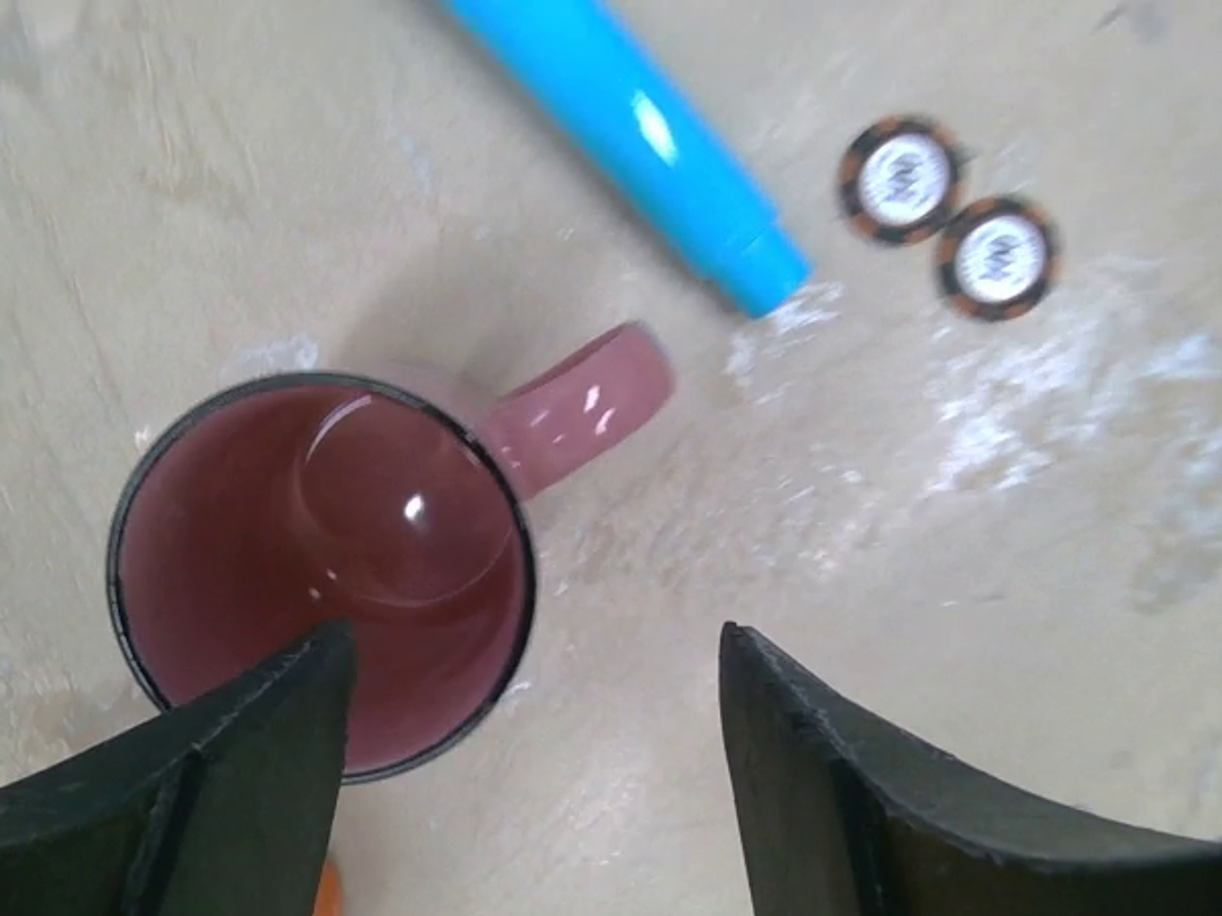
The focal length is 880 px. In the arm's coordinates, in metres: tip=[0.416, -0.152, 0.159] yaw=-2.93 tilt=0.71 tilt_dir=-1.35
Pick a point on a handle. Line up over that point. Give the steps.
Handle: pixel (578, 409)
Spot straight below the gripper: (558, 512)
Error right in the picture ≈ 0.006 m
Error up in the picture ≈ 0.039 m
Picture right, in the arm's axes = (cos(yaw), sin(yaw)) = (cos(-2.93), sin(-2.93)) = (-0.978, -0.210)
Picture up, in the arm's axes = (-sin(yaw), cos(yaw)) = (0.210, -0.978)
Move = error right · picture right + error up · picture up = 0.006 · (-0.978, -0.210) + 0.039 · (0.210, -0.978) = (0.002, -0.039) m
Target = tip + move = (0.416, -0.152) + (0.002, -0.039) = (0.418, -0.191) m
Distance to move = √(0.002² + (-0.039)²) = 0.039 m
Lined up to begin with (within 0.02 m)? 0.039 ≥ 0.02, so no
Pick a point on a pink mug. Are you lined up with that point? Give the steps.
Pink mug: pixel (319, 504)
Spot straight below the gripper: (558, 512)
Error right in the picture ≈ -0.077 m
Error up in the picture ≈ 0.004 m
Picture right, in the arm's axes = (cos(yaw), sin(yaw)) = (cos(-2.93), sin(-2.93)) = (-0.978, -0.210)
Picture up, in the arm's axes = (-sin(yaw), cos(yaw)) = (0.210, -0.978)
Move = error right · picture right + error up · picture up = -0.077 · (-0.978, -0.210) + 0.004 · (0.210, -0.978) = (0.076, 0.012) m
Target = tip + move = (0.416, -0.152) + (0.076, 0.012) = (0.492, -0.140) m
Distance to move = √(0.076² + 0.012²) = 0.077 m
Lined up (within 0.02 m)? 0.077 ≥ 0.02, so no
